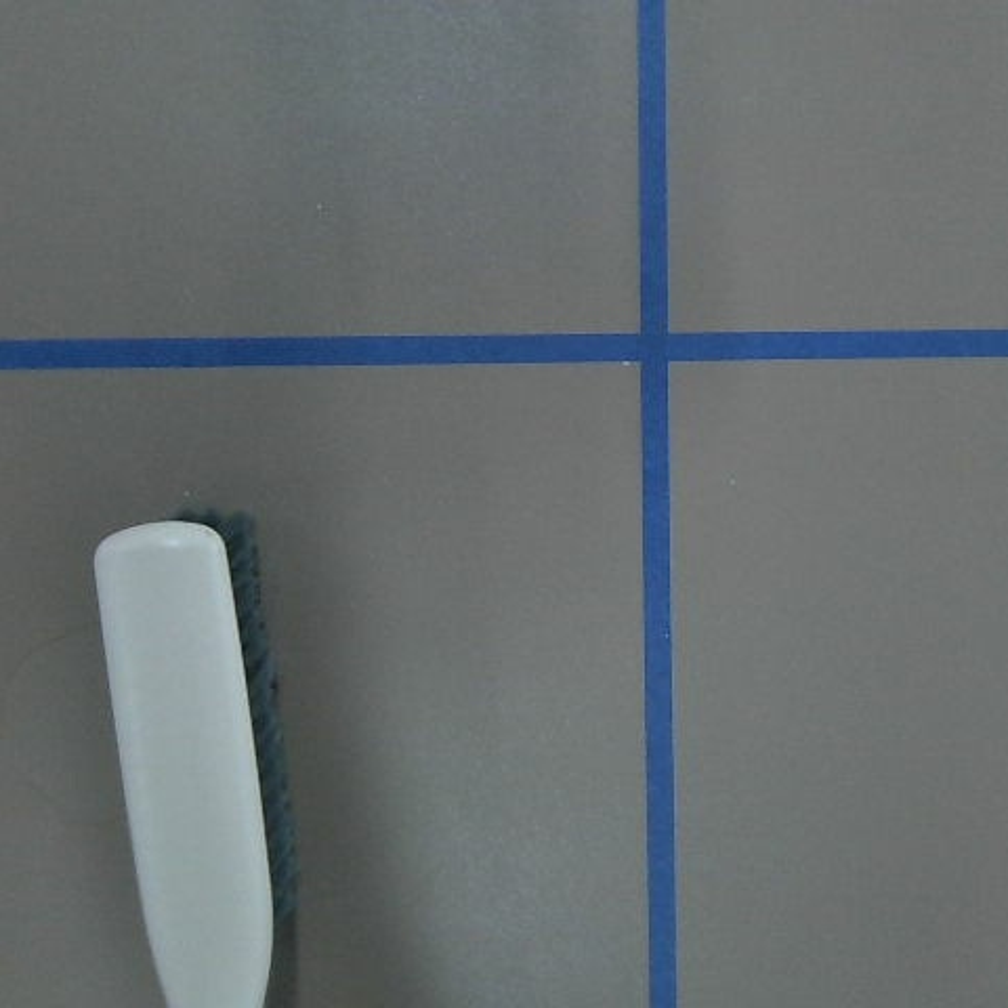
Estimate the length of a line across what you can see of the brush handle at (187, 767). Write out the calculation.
Actual size: about 4.0 cm
Edge pixels: (122, 776), (255, 758)
Apparent size = sqrt((255 - 122)^2 + (776 - 758)^2) = 134 px
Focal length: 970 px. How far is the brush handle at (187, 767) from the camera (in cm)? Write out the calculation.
Distance from the camera = focal length * actual size / apparent size = 970 * 4.0 / 134 = 29.0 cm
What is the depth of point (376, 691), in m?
0.34
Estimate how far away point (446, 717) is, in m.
0.34
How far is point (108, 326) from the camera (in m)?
0.33
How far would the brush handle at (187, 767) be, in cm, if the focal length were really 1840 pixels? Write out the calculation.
Distance from the camera = focal length * actual size / apparent size = 1840 * 4.0 / 134 = 54.9 cm
